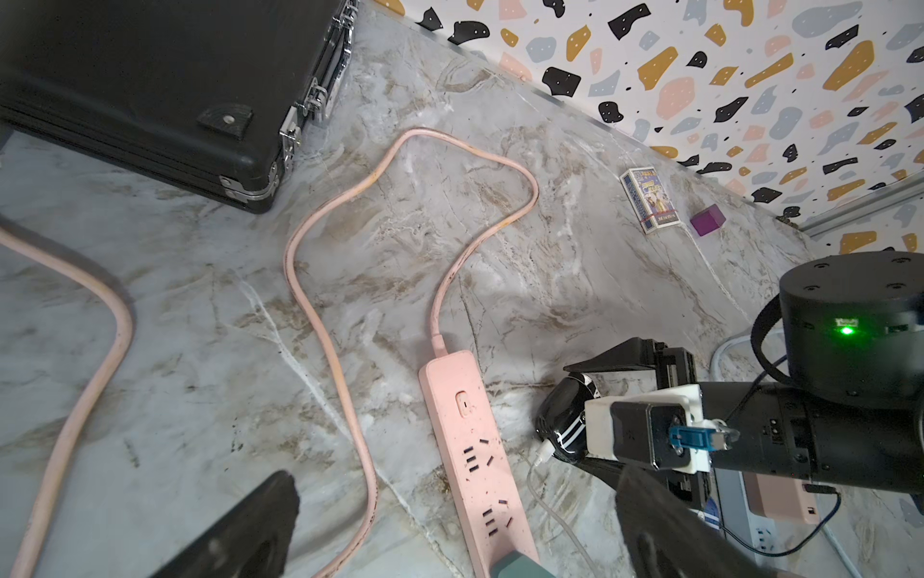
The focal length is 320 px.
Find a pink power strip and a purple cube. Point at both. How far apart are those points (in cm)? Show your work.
Pink power strip: at (489, 506), depth: about 23.4 cm
Purple cube: at (707, 219), depth: about 49.0 cm
Difference in the image plane: about 43.8 cm
Depth difference = 49.0 - 23.4 = 25.6 cm
Straight-line distance = sqrt(difference in the image plane^2 + depth difference^2) = sqrt(43.8^2 + 25.6^2) = 50.7 cm
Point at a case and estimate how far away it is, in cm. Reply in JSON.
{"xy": [178, 89], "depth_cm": 20.2}
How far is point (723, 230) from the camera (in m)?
0.542
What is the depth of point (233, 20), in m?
0.232
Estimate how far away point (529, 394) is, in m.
0.307
